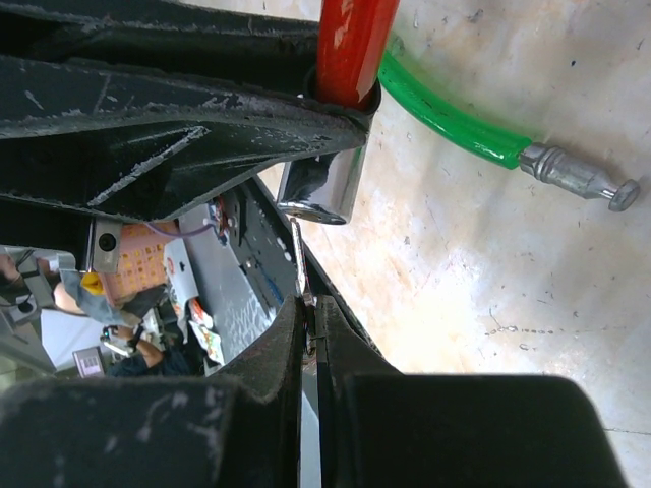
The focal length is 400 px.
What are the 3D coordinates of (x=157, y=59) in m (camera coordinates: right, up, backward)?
(-0.035, 0.039, -0.083)

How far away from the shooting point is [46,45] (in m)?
0.080

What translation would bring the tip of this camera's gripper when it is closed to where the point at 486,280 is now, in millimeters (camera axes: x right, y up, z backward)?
(70, 7, -15)

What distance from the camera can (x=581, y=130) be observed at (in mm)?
118

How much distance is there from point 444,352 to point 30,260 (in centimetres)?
87.9

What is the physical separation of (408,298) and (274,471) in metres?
0.170

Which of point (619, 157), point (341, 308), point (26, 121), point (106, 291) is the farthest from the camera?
point (106, 291)

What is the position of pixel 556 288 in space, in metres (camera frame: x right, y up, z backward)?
(0.080, -0.014, -0.137)

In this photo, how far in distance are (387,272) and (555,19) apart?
0.463 feet

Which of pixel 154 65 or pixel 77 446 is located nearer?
pixel 77 446

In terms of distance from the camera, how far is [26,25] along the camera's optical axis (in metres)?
0.077

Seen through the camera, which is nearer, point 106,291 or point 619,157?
point 619,157

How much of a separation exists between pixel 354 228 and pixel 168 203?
138 millimetres

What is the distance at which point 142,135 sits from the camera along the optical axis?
0.324ft

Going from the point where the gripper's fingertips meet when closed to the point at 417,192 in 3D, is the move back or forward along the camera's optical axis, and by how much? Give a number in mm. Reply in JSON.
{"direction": "forward", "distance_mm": 39}

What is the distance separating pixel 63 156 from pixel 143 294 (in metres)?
0.964

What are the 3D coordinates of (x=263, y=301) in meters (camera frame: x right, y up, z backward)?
(-0.067, -0.059, -0.433)

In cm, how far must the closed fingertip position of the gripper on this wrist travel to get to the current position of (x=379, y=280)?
9.3

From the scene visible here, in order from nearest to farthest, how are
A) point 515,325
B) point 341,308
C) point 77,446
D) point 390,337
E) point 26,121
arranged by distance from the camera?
point 77,446 < point 26,121 < point 515,325 < point 390,337 < point 341,308

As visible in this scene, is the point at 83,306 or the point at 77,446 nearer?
the point at 77,446

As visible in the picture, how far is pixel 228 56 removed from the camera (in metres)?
0.085

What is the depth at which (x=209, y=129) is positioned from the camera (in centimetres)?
9.2

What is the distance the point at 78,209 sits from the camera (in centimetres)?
11.0

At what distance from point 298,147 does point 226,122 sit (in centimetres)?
2.1

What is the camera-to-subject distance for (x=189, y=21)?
81mm

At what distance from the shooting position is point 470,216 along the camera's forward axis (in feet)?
0.536

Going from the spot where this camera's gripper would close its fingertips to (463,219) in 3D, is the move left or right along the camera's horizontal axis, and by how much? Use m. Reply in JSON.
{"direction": "right", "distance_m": 0.062}
